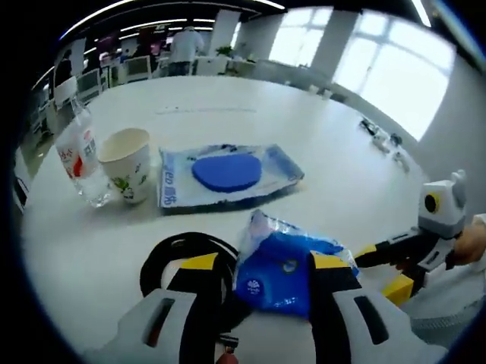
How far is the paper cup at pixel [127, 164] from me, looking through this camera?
4.9 in.

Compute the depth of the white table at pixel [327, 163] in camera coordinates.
13.8 in.

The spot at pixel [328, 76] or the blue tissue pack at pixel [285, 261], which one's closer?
The blue tissue pack at pixel [285, 261].

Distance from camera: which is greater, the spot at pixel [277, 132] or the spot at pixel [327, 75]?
The spot at pixel [327, 75].

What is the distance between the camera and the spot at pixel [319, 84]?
76.0 in.

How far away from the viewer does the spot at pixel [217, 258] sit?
4.1 in.

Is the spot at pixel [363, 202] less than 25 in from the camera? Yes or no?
Yes.

